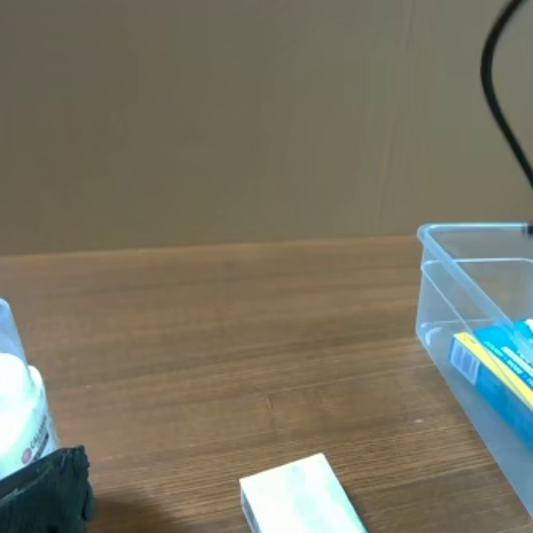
Prompt: Against the blue box at (x=488, y=360) as a reference, what is the depth of the white bottle relative to the camera? Answer farther or closer.
Response: closer

Prompt: Is the end effector offset to the left relative to the white bottle? Yes or no?
Response: no

Prompt: Measured against the white bottle, does the blue box at (x=488, y=360) sit left or right in the frame?
Response: right

